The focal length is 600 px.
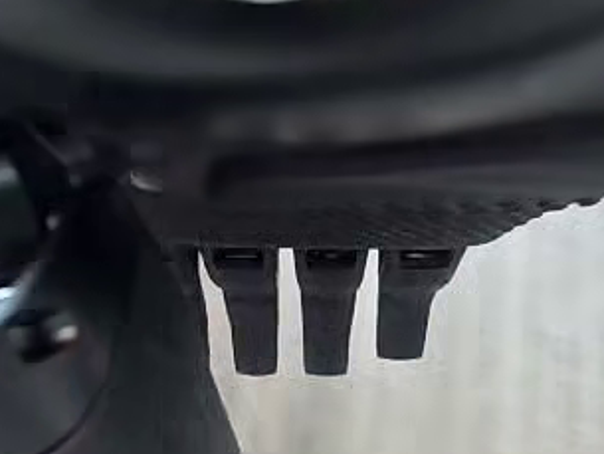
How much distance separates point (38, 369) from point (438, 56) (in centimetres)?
4.1

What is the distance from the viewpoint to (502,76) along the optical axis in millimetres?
53

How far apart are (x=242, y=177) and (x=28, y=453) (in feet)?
0.11

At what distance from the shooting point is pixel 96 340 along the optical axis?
0.05 meters

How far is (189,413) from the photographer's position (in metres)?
0.06

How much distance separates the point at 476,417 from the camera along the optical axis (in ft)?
1.73

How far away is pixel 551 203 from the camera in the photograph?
0.232ft

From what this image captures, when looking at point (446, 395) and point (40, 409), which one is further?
point (446, 395)

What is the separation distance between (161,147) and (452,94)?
0.03 metres

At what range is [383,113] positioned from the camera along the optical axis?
55 millimetres

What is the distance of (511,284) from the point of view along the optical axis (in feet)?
1.88

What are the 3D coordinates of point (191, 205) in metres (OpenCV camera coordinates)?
(-0.016, -0.003, 0.085)

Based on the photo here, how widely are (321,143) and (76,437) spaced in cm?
3.4

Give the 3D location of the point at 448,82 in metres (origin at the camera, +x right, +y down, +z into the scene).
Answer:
(0.012, -0.012, 0.053)

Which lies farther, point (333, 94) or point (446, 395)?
point (446, 395)

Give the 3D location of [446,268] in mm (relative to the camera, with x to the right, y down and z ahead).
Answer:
(32, 10, 133)

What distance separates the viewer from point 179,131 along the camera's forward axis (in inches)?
2.14

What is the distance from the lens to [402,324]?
5.99 inches

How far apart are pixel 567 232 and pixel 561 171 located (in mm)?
571
